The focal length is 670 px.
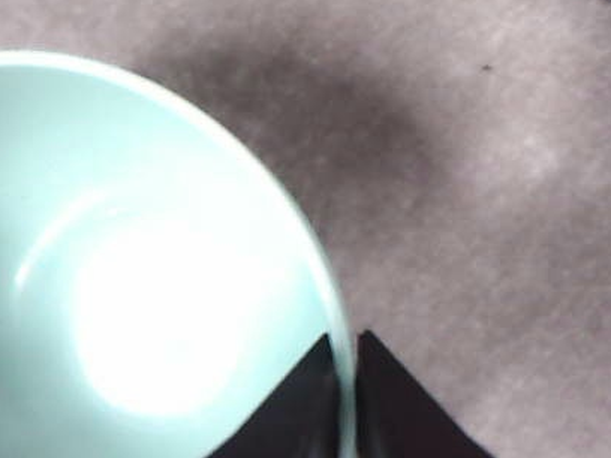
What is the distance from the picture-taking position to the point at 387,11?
0.16m

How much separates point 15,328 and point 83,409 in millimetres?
26

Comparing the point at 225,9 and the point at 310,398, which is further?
the point at 225,9

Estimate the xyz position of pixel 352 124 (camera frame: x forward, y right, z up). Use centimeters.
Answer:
(16.0, 1.1, 2.5)

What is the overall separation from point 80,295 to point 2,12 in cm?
7.7

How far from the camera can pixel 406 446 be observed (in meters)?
0.08

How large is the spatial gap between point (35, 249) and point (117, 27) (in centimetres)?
5.9

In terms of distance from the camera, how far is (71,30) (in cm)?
17.6

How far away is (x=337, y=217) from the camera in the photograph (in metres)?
0.16

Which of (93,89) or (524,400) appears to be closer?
(93,89)

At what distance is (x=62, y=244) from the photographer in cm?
17.0

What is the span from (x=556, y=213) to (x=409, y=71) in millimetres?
47

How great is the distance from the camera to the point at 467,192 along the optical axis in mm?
155

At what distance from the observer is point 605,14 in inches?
5.74

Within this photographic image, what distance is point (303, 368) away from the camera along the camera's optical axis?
10.7 cm

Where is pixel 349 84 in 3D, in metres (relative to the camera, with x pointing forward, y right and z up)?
(0.160, 0.011, 0.035)

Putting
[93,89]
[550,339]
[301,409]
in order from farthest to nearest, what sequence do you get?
1. [550,339]
2. [93,89]
3. [301,409]

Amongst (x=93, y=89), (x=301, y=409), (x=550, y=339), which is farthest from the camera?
(x=550, y=339)

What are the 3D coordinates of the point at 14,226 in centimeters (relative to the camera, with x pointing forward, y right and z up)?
(16.5, -6.9, 0.1)

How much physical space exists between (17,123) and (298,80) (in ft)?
0.21

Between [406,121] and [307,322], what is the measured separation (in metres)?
0.05

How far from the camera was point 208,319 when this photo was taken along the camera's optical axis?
167 millimetres
